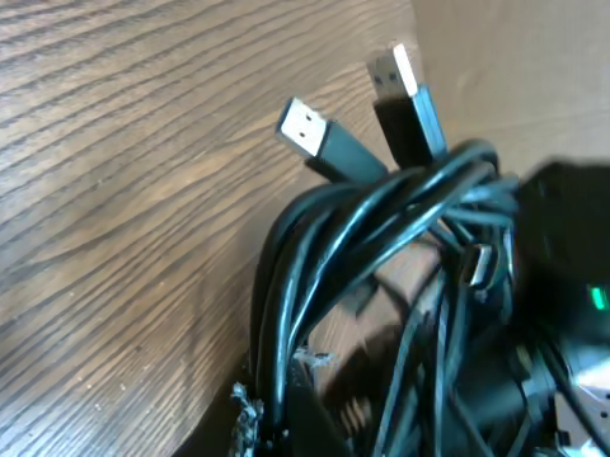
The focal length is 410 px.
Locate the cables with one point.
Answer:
[378, 229]

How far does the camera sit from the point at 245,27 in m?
0.277

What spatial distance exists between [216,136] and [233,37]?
7.3cm

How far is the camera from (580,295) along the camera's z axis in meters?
0.180

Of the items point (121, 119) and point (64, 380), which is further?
point (121, 119)

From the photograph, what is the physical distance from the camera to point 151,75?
19.8 cm

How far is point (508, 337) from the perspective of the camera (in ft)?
0.729

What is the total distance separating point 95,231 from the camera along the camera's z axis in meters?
0.165

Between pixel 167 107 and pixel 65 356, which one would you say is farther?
pixel 167 107

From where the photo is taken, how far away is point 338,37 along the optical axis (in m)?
0.433

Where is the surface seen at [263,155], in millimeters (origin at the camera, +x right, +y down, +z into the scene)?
(-29, -50, 284)

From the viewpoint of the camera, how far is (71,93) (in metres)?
0.159

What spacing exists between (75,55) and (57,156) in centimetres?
4.5

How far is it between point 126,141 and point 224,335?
11.8cm

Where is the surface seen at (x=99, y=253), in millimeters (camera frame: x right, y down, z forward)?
(-86, 10, 166)

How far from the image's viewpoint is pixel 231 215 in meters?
0.248

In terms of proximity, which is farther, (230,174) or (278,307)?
(230,174)

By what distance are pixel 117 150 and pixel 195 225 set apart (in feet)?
0.190
